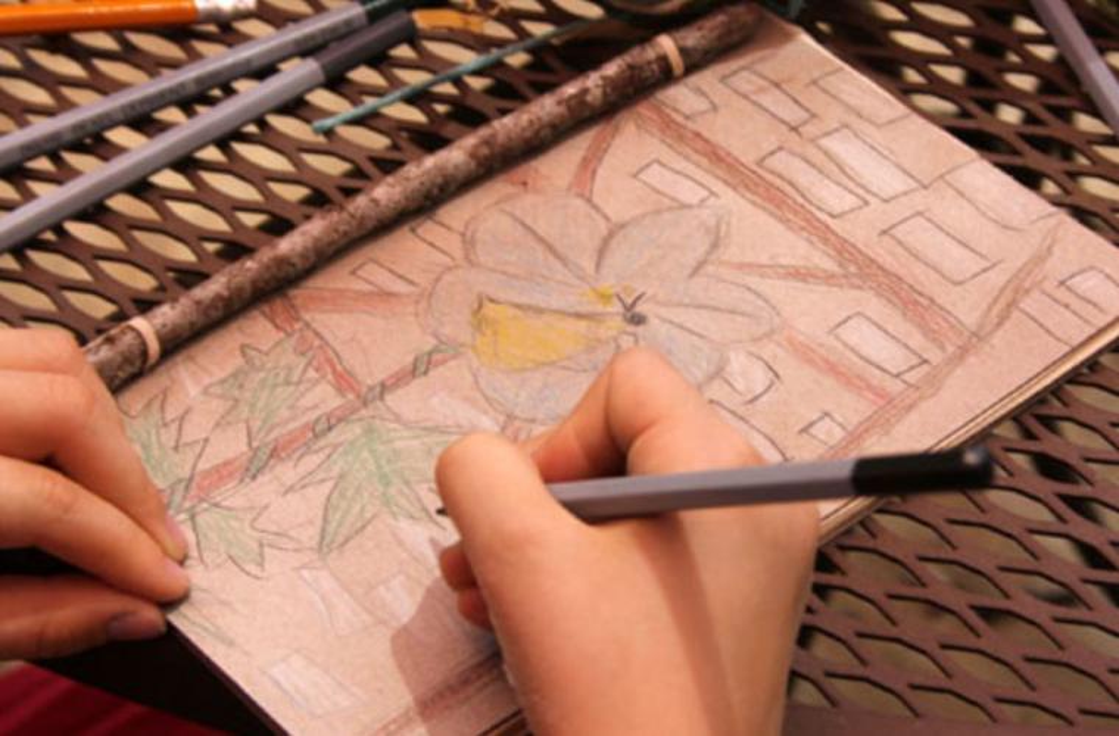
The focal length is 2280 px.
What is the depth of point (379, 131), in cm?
62.0
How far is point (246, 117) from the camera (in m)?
0.613
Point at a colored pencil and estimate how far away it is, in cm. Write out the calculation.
Location: (775, 486)
Opposite edges: (443, 512), (991, 468)
Size in pixels = √((991 - 443)² + (512 - 468)²) = 550 px
Physical size ≈ 11.0 cm
Distance from the camera = focal length × physical size / size in pixels = 2280 × 11.0 / 550 = 45.6 cm
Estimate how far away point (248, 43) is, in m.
0.630
